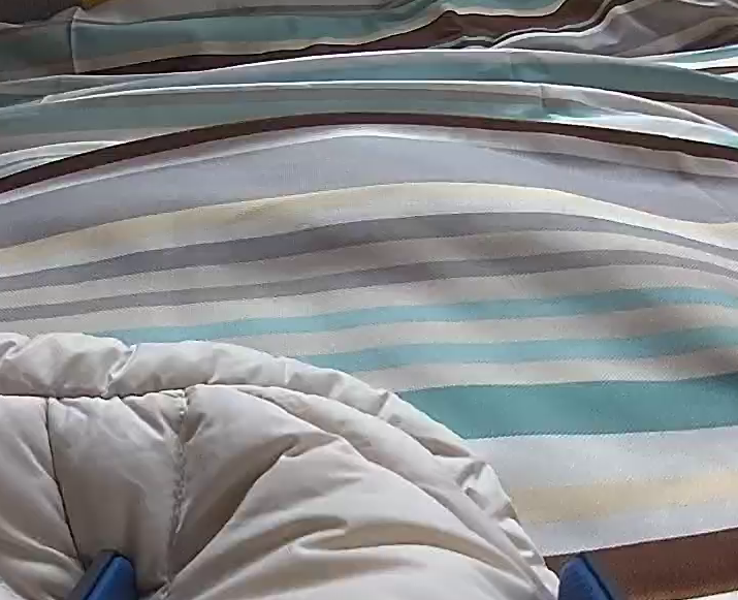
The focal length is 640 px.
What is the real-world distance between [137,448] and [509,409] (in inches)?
3.53

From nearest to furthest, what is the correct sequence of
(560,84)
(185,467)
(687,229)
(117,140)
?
(185,467)
(687,229)
(117,140)
(560,84)

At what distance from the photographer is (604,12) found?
0.660 metres

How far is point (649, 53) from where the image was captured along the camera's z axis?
0.614m

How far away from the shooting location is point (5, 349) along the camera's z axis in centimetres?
12.8

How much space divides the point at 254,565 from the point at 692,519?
101 millimetres

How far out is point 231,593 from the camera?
3.71 inches

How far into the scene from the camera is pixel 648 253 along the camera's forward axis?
0.201 metres

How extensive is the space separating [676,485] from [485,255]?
93mm

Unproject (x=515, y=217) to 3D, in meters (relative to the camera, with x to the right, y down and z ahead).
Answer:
(0.050, -0.029, 0.212)

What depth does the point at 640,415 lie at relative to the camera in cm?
15.3

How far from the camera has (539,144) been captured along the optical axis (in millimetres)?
262

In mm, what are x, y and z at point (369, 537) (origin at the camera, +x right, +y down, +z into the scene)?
(0, 38, 98)

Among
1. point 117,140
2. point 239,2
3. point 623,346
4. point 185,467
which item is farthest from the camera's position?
point 239,2

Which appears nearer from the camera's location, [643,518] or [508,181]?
[643,518]

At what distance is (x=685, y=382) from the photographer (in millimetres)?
161

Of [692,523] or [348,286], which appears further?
[348,286]

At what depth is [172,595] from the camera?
0.100 meters

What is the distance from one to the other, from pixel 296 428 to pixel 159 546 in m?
0.034

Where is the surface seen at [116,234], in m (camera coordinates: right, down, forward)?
(-0.094, -0.027, 0.225)

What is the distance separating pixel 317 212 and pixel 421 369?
0.078m

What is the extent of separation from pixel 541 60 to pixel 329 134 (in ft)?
1.126
